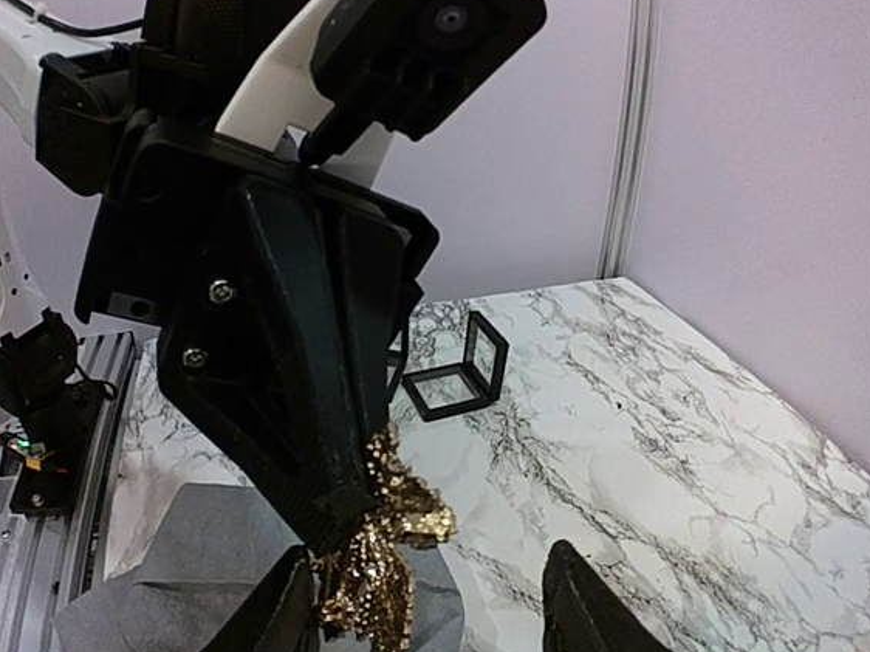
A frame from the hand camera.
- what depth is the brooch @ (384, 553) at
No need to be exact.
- Around 8 centimetres.
